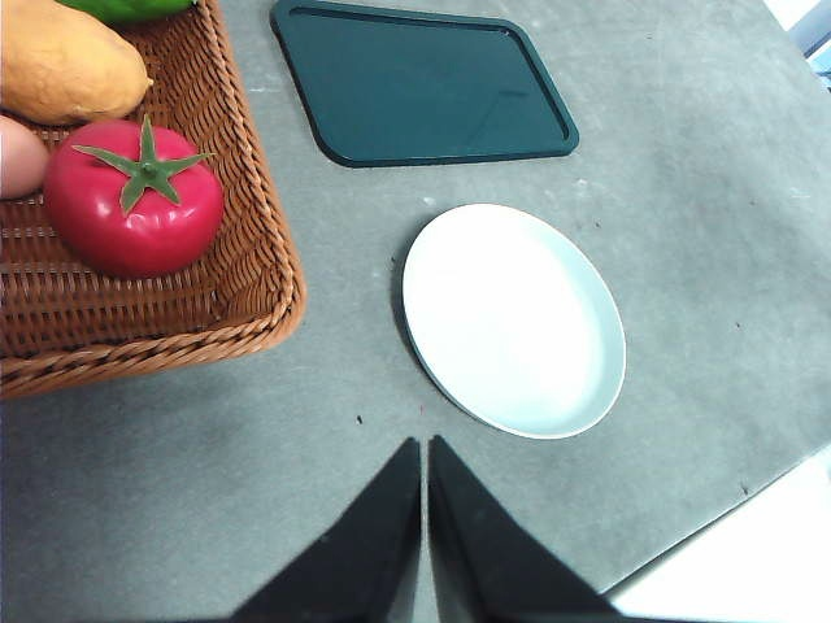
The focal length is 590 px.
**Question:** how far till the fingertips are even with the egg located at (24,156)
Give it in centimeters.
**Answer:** 20.6 cm from the fingertips.

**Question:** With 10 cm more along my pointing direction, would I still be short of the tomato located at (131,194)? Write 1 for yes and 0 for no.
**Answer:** 1

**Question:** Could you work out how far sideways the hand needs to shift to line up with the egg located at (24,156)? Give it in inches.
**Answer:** Around 8.1 in to the left.

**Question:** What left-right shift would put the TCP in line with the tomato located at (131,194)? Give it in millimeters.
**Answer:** Something like 139 mm to the left.

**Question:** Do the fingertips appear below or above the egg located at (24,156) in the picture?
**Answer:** The fingertips appear below the egg located at (24,156) in the picture.

